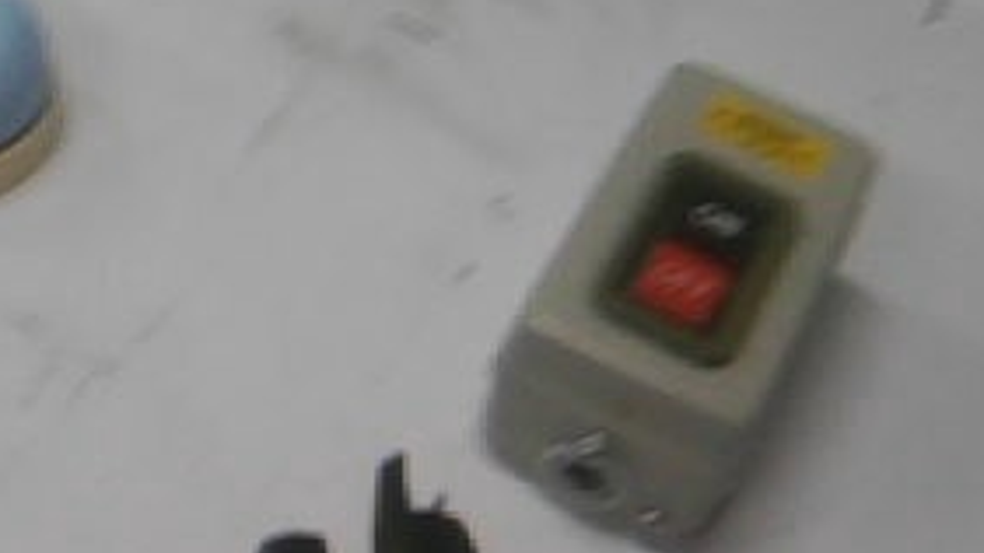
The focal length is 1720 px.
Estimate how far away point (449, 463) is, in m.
0.40
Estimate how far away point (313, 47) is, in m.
0.48
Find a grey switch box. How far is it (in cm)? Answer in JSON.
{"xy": [653, 337], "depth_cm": 36.0}
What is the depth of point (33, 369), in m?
0.40
